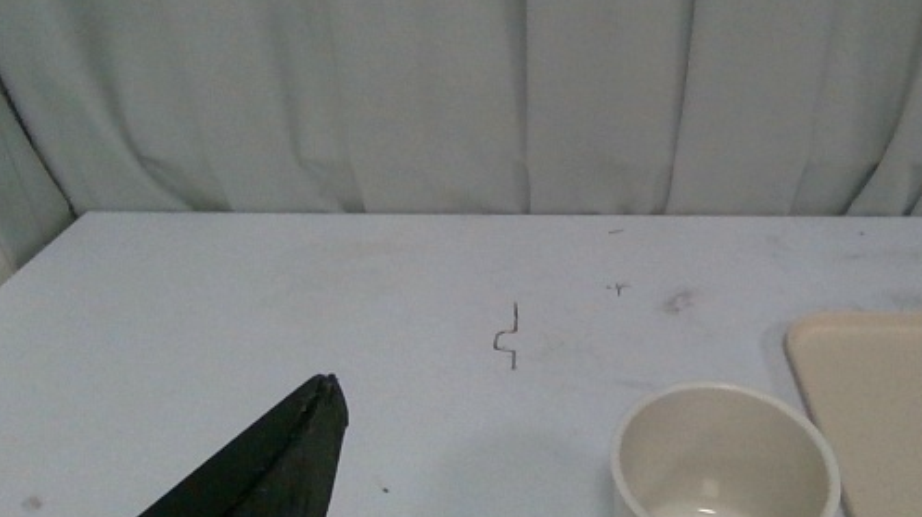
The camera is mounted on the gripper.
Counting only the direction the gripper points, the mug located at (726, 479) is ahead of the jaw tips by 18.5 cm.
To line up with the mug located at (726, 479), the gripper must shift right.
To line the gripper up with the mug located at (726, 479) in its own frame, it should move 7.5 cm to the right and 23.2 cm down.
